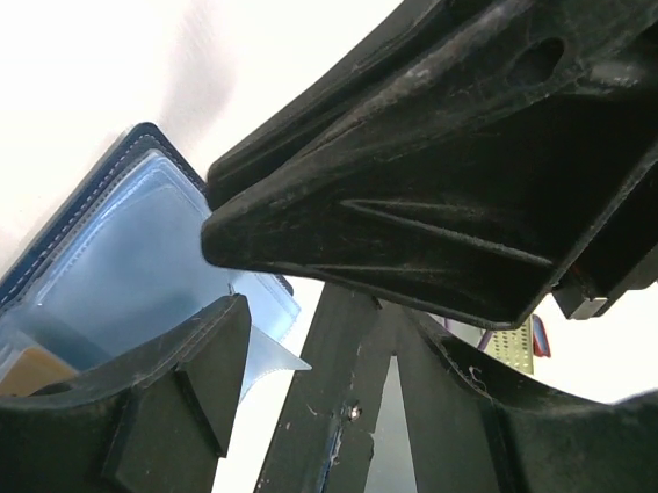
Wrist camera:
[request] How much distance separates the camera from pixel [601, 168]? Use inches. Reply in plain English.
[reply] Around 3.5 inches.
[request] Is pixel [181, 92] in front of pixel [322, 302], as seen from the camera? Answer yes or no.
[reply] yes
[request] Is pixel [137, 37] less than 10 inches from the camera? Answer yes or no.
[reply] yes
[request] How far does pixel [426, 245] lie from the point of view of this shot? Use inches. Reply in plain English.
[reply] That's 4.3 inches.
